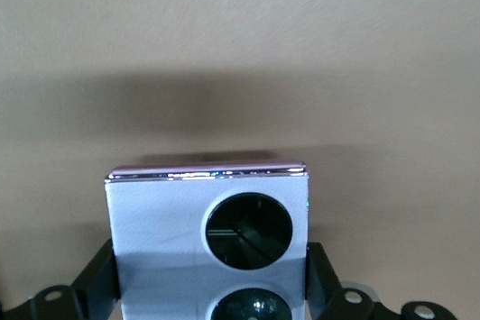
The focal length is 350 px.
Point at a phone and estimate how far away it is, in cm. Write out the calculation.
Position in the image: (210, 236)
Opposite edges: (114, 246), (305, 246)
Size in the image = 305 − 114 = 191 px
Actual size ≈ 7.2 cm
Distance = focal length × actual size ÷ size in the image = 350 × 7.2 ÷ 191 = 13.2 cm
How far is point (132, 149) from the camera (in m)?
0.162
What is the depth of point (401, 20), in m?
0.154
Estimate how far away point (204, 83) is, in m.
0.157
